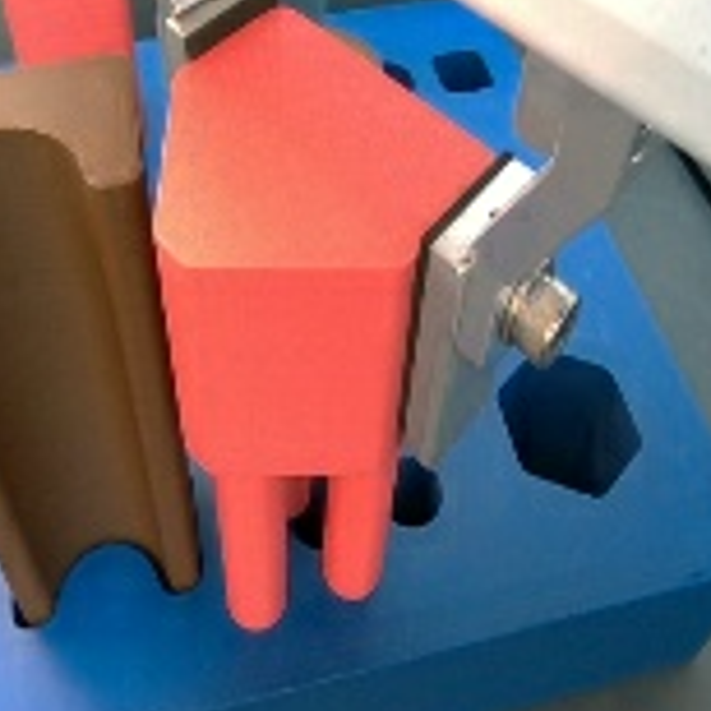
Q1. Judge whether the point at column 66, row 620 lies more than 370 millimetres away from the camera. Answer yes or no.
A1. No

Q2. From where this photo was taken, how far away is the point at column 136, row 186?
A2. 11.7 centimetres

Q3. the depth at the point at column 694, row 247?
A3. 35.0 centimetres

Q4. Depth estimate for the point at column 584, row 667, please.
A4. 21.9 centimetres

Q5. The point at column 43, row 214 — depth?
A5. 13.0 centimetres

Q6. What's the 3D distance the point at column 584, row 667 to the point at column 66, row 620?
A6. 15.2 centimetres

